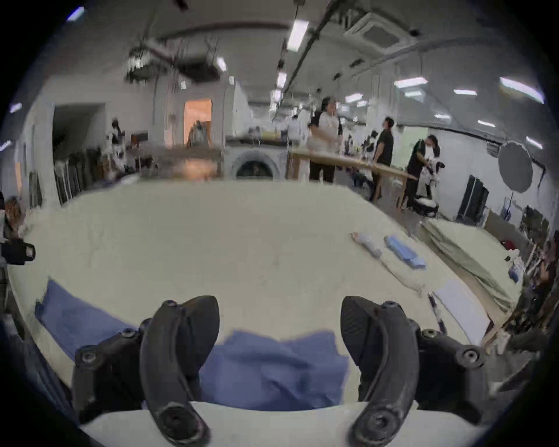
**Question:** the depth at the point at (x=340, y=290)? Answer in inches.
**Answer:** Roughly 12.3 inches.

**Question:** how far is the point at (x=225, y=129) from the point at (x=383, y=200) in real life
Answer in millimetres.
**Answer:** Roughly 5716 millimetres.

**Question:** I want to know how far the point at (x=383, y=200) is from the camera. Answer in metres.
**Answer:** Roughly 3.148 metres.

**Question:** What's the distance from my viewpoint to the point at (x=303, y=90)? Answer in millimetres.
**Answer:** Roughly 6438 millimetres.

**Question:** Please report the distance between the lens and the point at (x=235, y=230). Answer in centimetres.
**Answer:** Roughly 48.2 centimetres.

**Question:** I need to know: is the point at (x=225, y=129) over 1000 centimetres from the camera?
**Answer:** No.

